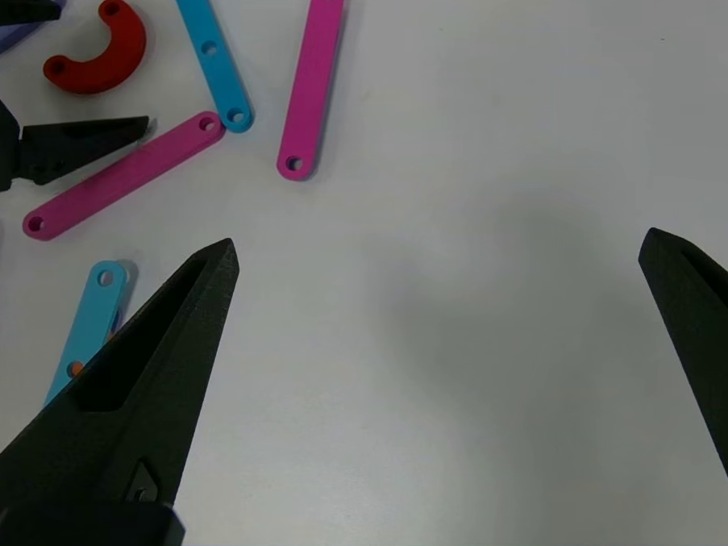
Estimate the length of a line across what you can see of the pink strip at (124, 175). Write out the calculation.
Real size ~ 12.7 cm
Edge pixels: (27, 234), (219, 119)
Apparent size = sqrt((219 - 27)**2 + (234 - 119)**2) = 224 px
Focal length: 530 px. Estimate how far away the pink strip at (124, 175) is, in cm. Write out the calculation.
Depth = focal length * real size / apparent size = 530 * 12.7 / 224 = 30.0 cm
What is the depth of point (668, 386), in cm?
26.7
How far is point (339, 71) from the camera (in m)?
0.321
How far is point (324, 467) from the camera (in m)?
0.266
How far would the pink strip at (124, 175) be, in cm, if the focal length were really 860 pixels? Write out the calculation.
Depth = focal length * real size / apparent size = 860 * 12.7 / 224 = 48.8 cm
